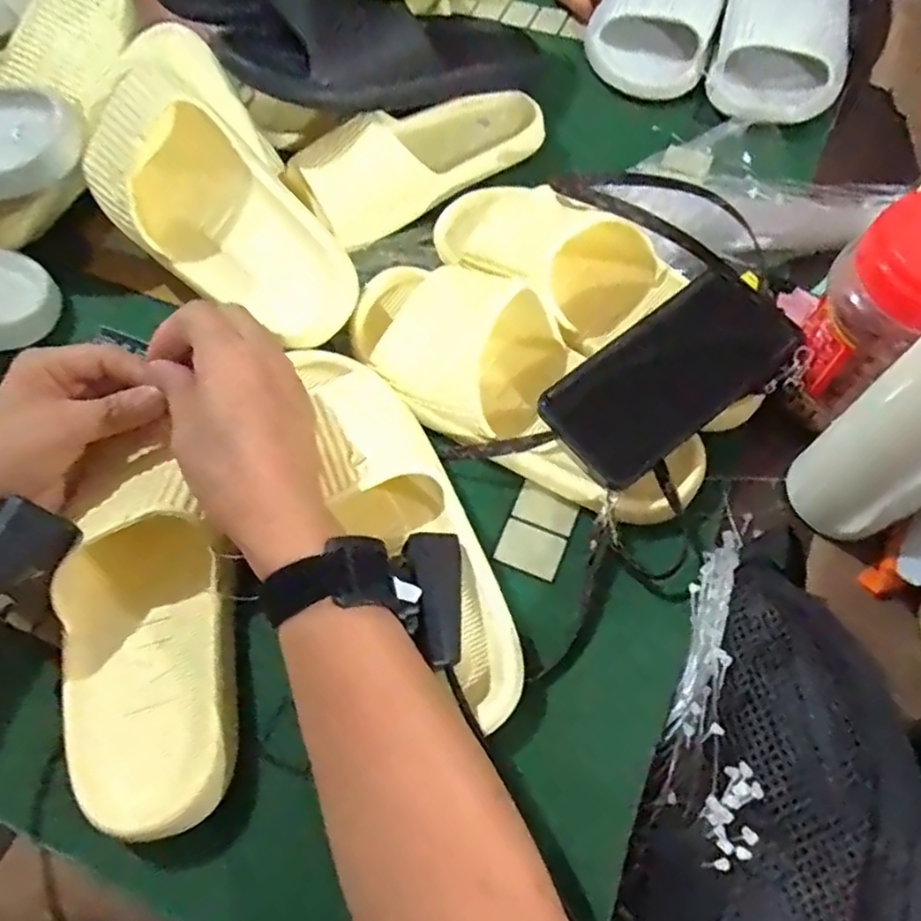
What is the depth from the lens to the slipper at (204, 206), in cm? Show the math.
Edges: (104, 108), (333, 337)
True size across the line of sight ≈ 21.5 cm
Size in the image = √((333 - 104)² + (337 - 108)²) = 324 px
Focal length ≈ 660 px
Depth = focal length × true size / size in the image = 660 × 21.5 / 324 = 43.8 cm
